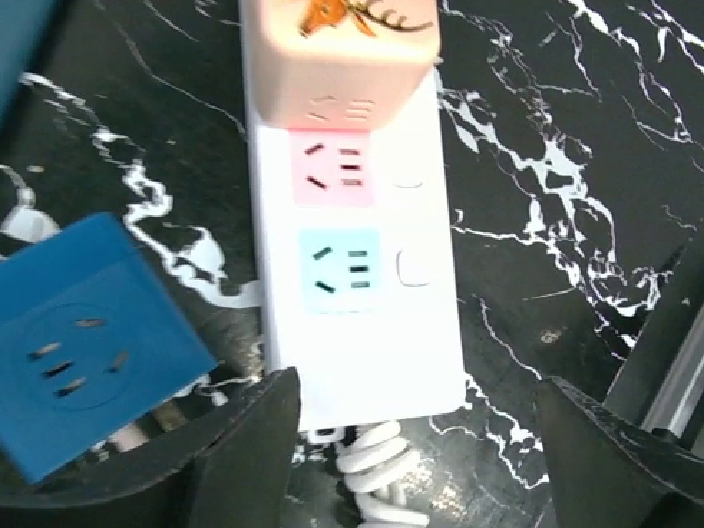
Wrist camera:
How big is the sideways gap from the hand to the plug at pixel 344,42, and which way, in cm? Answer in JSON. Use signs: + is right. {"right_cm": -2.4}
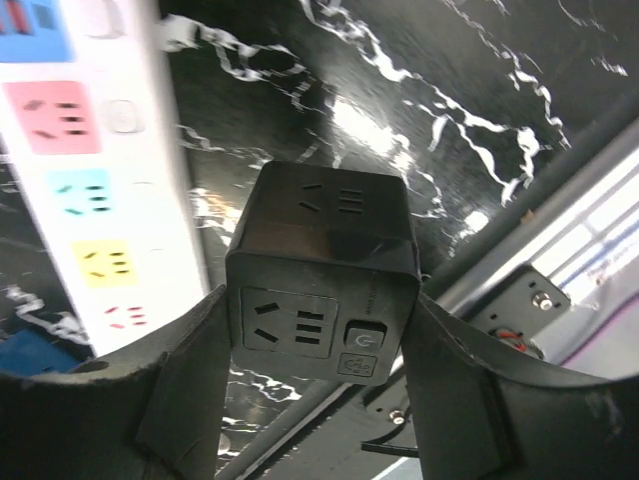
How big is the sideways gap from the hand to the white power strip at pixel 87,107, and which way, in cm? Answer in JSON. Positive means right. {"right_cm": -10.9}
